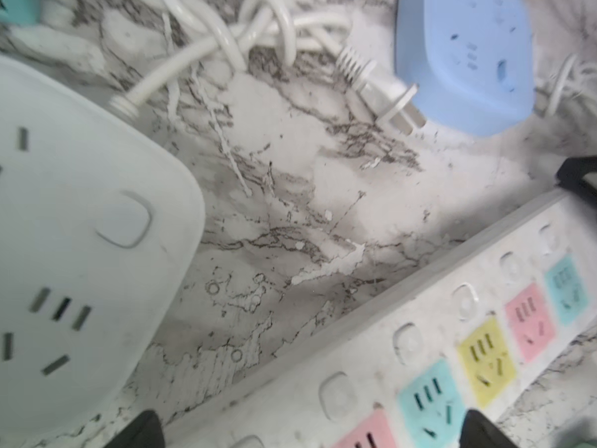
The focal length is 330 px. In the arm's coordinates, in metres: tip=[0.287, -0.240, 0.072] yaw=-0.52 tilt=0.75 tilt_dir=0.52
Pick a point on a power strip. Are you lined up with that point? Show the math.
Power strip: pixel (325, 444)
Spot straight below the gripper: (274, 400)
Error right in the image ≈ 0.020 m
Error up in the image ≈ -0.016 m
Image right, in the arm's axes = (cos(yaw), sin(yaw)) = (cos(-0.52), sin(-0.52)) = (0.868, -0.497)
Image up, in the arm's axes = (-sin(yaw), cos(yaw)) = (0.497, 0.868)
Move = error right × image right + error up × image up = 0.020 × (0.868, -0.497) + (-0.016) × (0.497, 0.868) = (0.009, -0.024) m
New position = tip + move = (0.287, -0.240) + (0.009, -0.024) = (0.296, -0.264) m
Length of the move = √(0.009² + (-0.024)²) = 0.026 m
Lined up (within 0.02 m)? 0.026 ≥ 0.02, so no
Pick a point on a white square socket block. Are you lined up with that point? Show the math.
White square socket block: pixel (11, 224)
Spot straight below the gripper: (274, 400)
Error right in the image ≈ -0.081 m
Error up in the image ≈ 0.054 m
Image right, in the arm's axes = (cos(yaw), sin(yaw)) = (cos(-0.52), sin(-0.52)) = (0.868, -0.497)
Image up, in the arm's axes = (-sin(yaw), cos(yaw)) = (0.497, 0.868)
Move = error right × image right + error up × image up = -0.081 × (0.868, -0.497) + 0.054 × (0.497, 0.868) = (-0.043, 0.087) m
New position = tip + move = (0.287, -0.240) + (-0.043, 0.087) = (0.244, -0.153) m
Length of the move = √((-0.043)² + 0.087²) = 0.097 m
Lined up (within 0.02 m)? 0.097 ≥ 0.02, so no
